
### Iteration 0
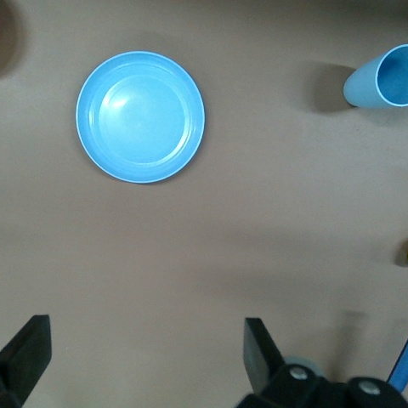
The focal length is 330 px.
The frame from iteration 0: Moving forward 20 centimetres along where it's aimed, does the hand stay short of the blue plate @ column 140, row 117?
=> yep

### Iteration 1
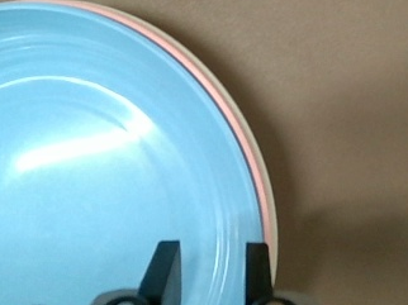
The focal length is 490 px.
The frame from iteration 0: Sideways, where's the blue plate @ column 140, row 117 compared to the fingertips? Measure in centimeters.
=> 3.6 centimetres to the left
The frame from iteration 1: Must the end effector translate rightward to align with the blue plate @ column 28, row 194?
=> nope
